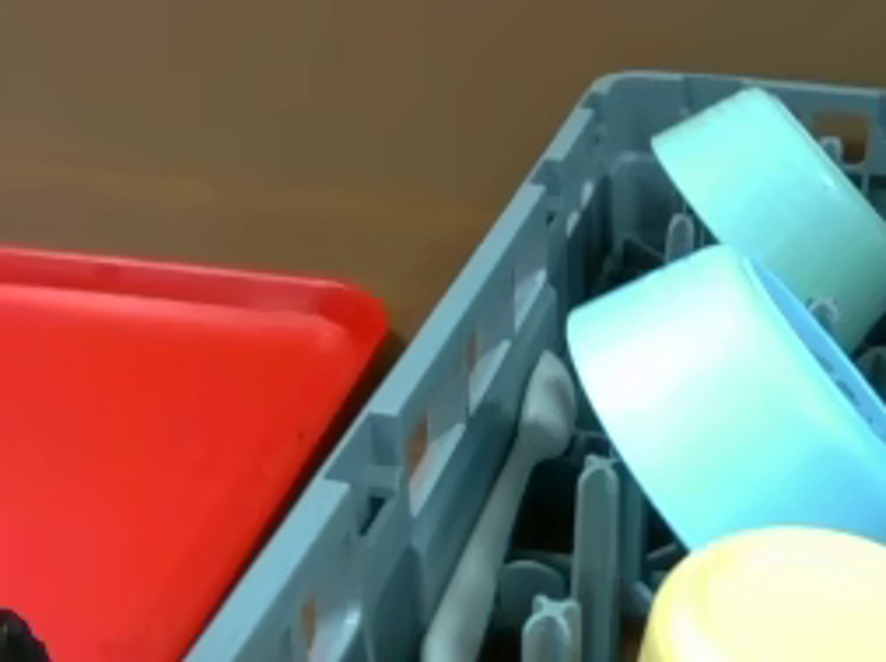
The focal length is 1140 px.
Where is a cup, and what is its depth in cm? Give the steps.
Location: (761, 183)
Edges: (699, 113), (878, 316)
Size in pixels = sqrt((878 - 699)^2 + (316 - 113)^2) = 271 px
True size: about 10.1 cm
Depth = focal length * true size / size in pixels = 1140 * 10.1 / 271 = 42.5 cm
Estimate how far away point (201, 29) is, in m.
0.658
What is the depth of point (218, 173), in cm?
69.4
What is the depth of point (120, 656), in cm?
34.1
